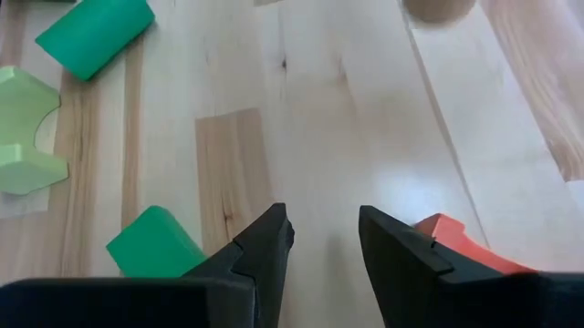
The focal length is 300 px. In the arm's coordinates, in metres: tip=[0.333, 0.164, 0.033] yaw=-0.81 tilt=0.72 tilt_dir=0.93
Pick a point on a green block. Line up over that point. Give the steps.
Green block: at (94, 31)
Spot straight below the gripper: (329, 230)
Offset right in the image: about -0.129 m
Offset up in the image: about 0.111 m
Image right, in the arm's axes = (cos(yaw), sin(yaw)) = (cos(-0.81), sin(-0.81)) = (0.689, -0.724)
Image up, in the arm's axes = (-sin(yaw), cos(yaw)) = (0.724, 0.689)
Move = offset right * image right + offset up * image up = -0.129 * (0.689, -0.724) + 0.111 * (0.724, 0.689) = (-0.009, 0.170) m
Goal = tip + move = (0.333, 0.164) + (-0.009, 0.170) = (0.324, 0.334) m
Distance to move = sqrt((-0.009)^2 + 0.170^2) = 0.170 m
Lined up before moving (within 0.02 m)? 0.170 >= 0.02, so no
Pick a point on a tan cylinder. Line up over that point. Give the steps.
Tan cylinder: at (434, 16)
Spot straight below the gripper: (329, 230)
Offset right in the image: about 0.066 m
Offset up in the image: about 0.123 m
Image right, in the arm's axes = (cos(yaw), sin(yaw)) = (cos(-0.81), sin(-0.81)) = (0.689, -0.724)
Image up, in the arm's axes = (-sin(yaw), cos(yaw)) = (0.724, 0.689)
Move = offset right * image right + offset up * image up = 0.066 * (0.689, -0.724) + 0.123 * (0.724, 0.689) = (0.135, 0.037) m
Goal = tip + move = (0.333, 0.164) + (0.135, 0.037) = (0.468, 0.201) m
Distance to move = sqrt(0.135^2 + 0.037^2) = 0.140 m
Lined up before moving (within 0.02 m)? 0.140 >= 0.02, so no
